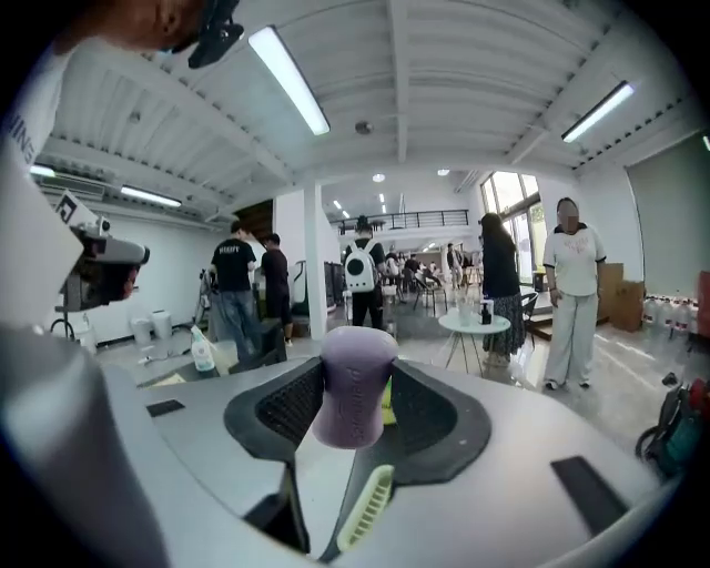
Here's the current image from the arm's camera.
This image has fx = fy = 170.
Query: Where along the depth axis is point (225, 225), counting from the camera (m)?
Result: 3.881 m
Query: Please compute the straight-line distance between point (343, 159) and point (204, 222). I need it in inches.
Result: 150.2 in
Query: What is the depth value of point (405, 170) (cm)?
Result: 222.7 cm
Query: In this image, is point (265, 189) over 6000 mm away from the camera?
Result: No
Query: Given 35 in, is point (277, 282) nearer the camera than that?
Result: No
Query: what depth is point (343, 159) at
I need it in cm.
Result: 236.0 cm
